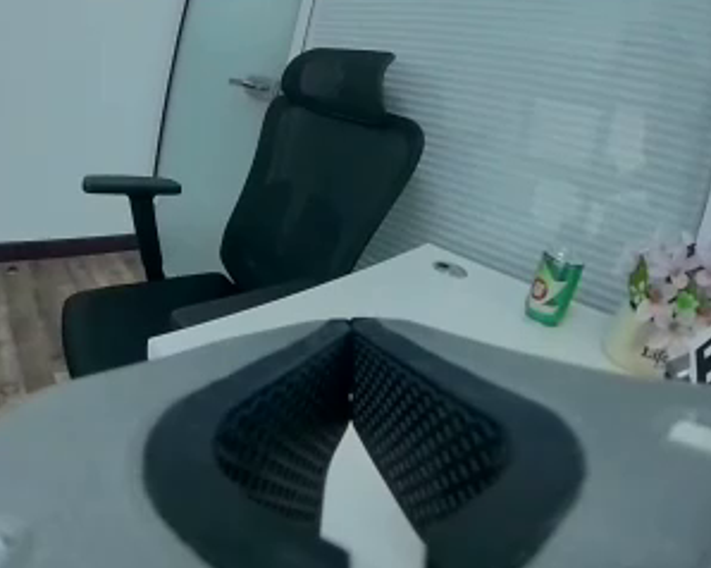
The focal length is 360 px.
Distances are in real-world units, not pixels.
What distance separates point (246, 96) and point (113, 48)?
79.6 cm

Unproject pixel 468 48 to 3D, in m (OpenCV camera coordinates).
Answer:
(0.268, -0.514, 0.673)

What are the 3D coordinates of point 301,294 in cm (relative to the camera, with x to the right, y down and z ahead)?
(-7.0, 1.5, 48.8)

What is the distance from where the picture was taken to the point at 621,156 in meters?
0.580

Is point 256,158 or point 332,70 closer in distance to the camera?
point 332,70

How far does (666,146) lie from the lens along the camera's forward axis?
525 mm

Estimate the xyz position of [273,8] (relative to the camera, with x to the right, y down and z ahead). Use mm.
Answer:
(-292, -913, 956)

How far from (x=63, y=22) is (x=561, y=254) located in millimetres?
1889

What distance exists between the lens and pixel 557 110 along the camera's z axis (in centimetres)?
61.9

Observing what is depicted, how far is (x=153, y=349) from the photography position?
1.083 ft

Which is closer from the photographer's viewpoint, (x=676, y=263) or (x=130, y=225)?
(x=676, y=263)

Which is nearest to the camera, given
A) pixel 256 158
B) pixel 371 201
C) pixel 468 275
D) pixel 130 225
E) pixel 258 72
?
pixel 468 275

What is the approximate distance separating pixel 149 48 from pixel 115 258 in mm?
1104

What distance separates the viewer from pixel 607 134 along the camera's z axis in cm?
58.1

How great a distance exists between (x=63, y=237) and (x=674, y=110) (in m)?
2.281

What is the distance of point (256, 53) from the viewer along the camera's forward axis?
3.455 feet

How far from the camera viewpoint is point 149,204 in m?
0.834

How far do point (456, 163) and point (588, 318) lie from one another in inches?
16.74

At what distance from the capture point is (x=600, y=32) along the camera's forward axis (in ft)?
1.681

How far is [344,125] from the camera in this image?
773mm

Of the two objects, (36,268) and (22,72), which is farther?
(36,268)

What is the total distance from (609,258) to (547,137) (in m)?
0.278

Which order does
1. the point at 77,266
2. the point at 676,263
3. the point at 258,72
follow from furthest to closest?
the point at 77,266 → the point at 258,72 → the point at 676,263
